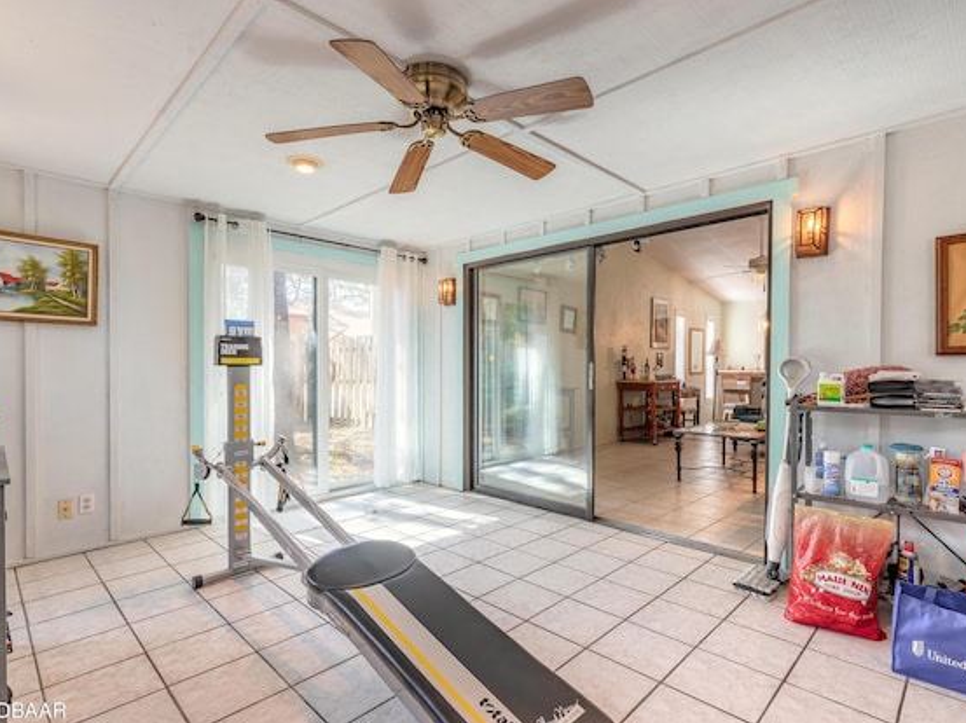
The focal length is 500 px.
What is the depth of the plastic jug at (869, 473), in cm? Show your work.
Edges: (867, 443), (867, 502)
Real size ~ 28.8 cm
Size in pixels = 502 - 443 = 59 px
Depth = focal length * real size / size in pixels = 500 * 28.8 / 59 = 244.1 cm
